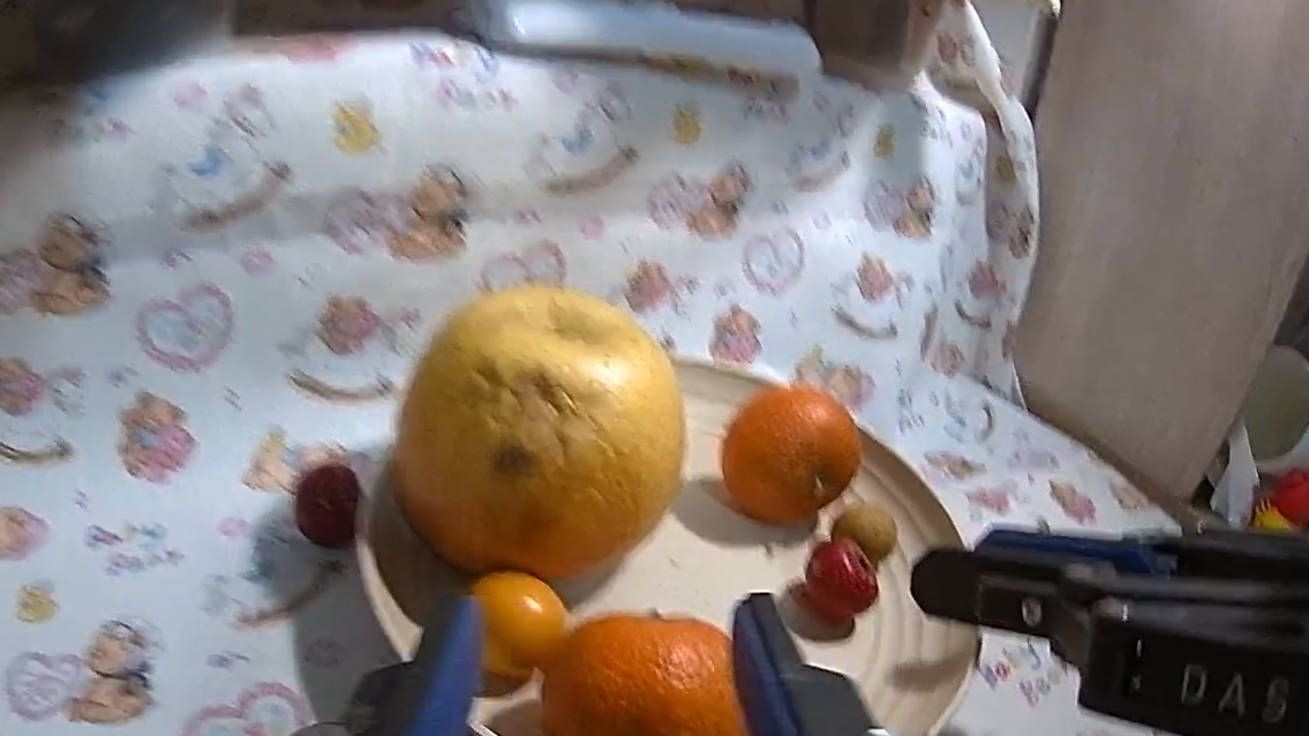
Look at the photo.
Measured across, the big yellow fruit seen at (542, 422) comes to 8.0 centimeters.
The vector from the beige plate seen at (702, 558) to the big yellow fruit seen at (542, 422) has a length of 8.6 centimeters.
